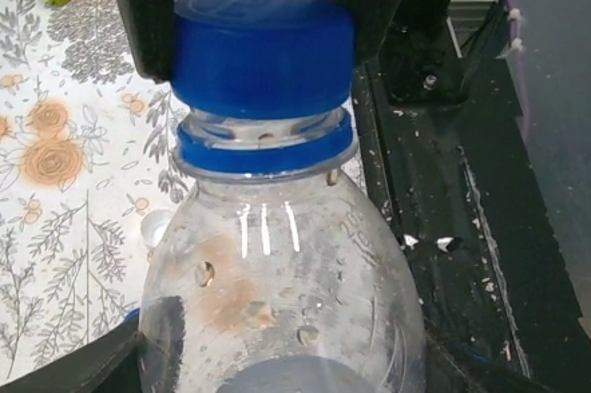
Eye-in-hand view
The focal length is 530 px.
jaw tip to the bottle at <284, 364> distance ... 5.9 cm
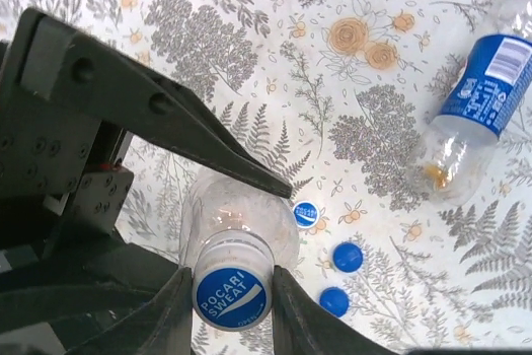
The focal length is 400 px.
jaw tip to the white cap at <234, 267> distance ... 1.5 cm
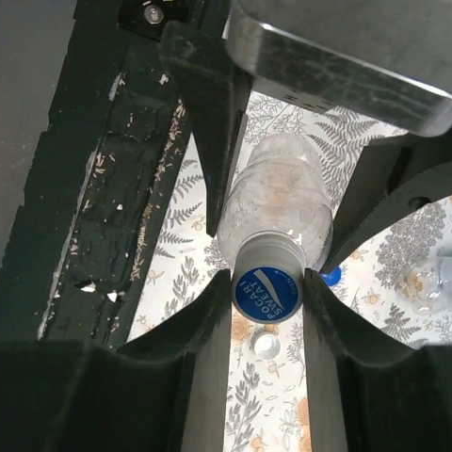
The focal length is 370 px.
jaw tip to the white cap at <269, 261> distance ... 1.1 cm
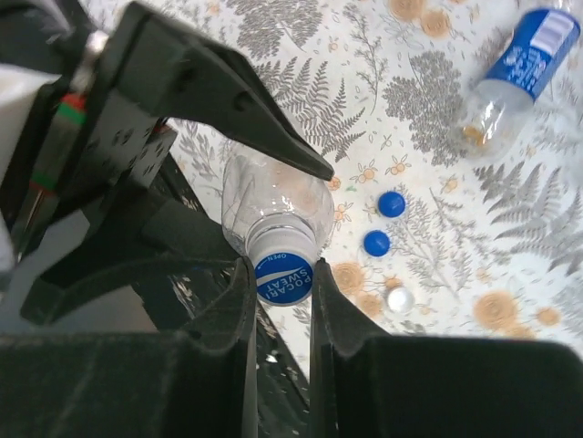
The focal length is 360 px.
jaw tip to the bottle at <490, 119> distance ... 33.9 cm
